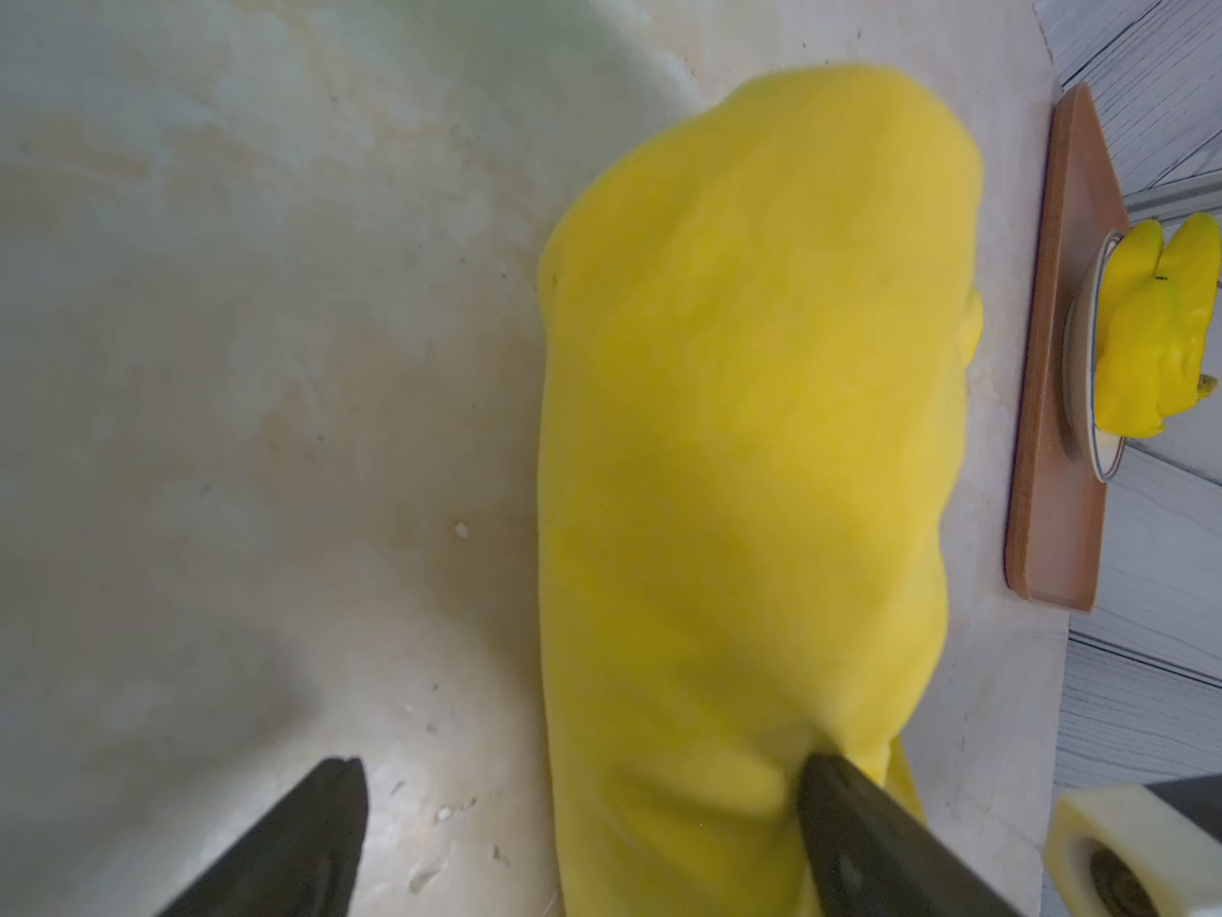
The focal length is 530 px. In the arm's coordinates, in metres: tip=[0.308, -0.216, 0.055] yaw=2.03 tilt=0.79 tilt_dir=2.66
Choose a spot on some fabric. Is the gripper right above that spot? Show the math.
Fabric: pixel (759, 433)
Going straight down, the gripper lands at: (455, 679)
Gap right in the image ≈ 0.014 m
Gap up in the image ≈ 0.055 m
Image right, in the arm's axes = (cos(yaw), sin(yaw)) = (cos(2.03), sin(2.03)) = (-0.443, 0.896)
Image up, in the arm's axes = (-sin(yaw), cos(yaw)) = (-0.896, -0.443)
Move = gap right * image right + gap up * image up = 0.014 * (-0.443, 0.896) + 0.055 * (-0.896, -0.443) = (-0.055, -0.012) m
Goal = tip + move = (0.308, -0.216) + (-0.055, -0.012) = (0.253, -0.228) m
Distance to move = sqrt((-0.055)^2 + (-0.012)^2) = 0.056 m
Lined up (within 0.02 m)? 0.056 >= 0.02, so no
